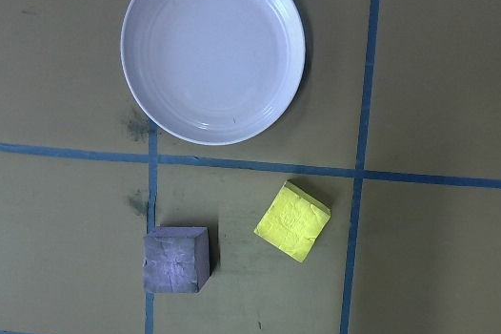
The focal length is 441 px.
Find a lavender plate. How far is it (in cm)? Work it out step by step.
Pixel: (214, 63)
Edge pixels: (122, 65), (304, 65)
Size in pixels = 304 - 122 = 182 px
True size ≈ 19.8 cm
Depth = focal length * true size / size in pixels = 441 * 19.8 / 182 = 48.0 cm
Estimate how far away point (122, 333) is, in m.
0.555
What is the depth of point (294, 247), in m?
0.468
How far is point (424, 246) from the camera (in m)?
0.520
